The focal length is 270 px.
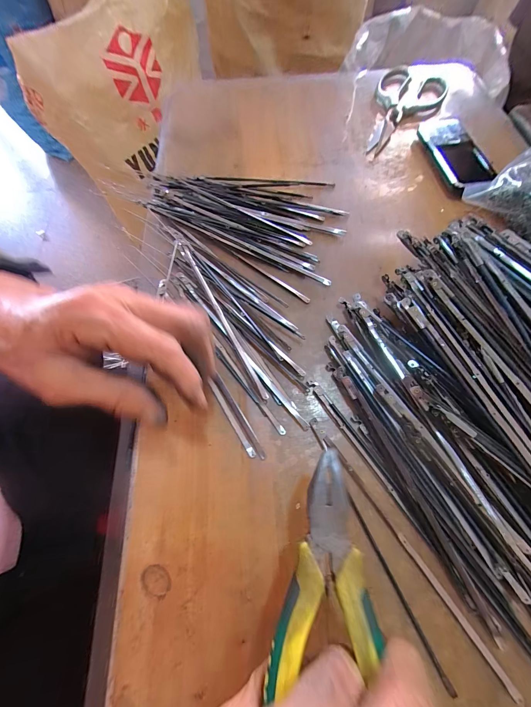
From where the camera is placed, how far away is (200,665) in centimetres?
16.5

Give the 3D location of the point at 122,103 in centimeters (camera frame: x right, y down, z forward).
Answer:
(-30.8, -54.1, 58.8)

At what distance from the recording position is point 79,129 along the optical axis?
22.63 inches

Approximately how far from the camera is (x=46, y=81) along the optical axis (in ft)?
1.655

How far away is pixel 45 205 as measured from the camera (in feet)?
4.494

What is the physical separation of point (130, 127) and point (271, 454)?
2.571 ft

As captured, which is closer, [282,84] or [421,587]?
[421,587]

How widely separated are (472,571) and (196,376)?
0.712ft

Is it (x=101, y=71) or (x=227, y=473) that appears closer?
(x=227, y=473)

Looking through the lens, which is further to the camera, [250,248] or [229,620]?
[250,248]

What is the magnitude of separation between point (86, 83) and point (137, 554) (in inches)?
31.39

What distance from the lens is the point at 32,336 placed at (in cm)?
13.9

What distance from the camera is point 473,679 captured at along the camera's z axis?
0.522 feet

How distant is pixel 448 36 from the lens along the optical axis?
64.2cm

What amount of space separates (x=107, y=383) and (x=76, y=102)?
0.709 meters

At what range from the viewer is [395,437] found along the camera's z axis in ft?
0.681

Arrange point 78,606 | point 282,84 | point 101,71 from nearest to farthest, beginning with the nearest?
point 78,606, point 282,84, point 101,71

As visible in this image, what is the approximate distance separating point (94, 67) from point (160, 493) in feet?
2.624

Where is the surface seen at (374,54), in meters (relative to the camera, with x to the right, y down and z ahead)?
(0.246, -0.677, 0.614)

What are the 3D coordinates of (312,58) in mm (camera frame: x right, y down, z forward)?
(114, -717, 659)

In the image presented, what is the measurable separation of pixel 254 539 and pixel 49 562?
0.222m

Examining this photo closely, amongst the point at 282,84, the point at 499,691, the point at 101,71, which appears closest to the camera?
the point at 499,691

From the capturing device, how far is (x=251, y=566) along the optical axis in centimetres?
18.4
